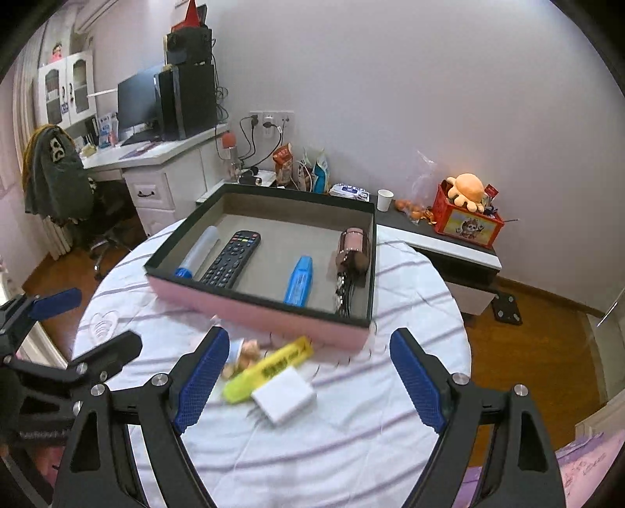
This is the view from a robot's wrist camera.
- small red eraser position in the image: not visible
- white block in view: yes
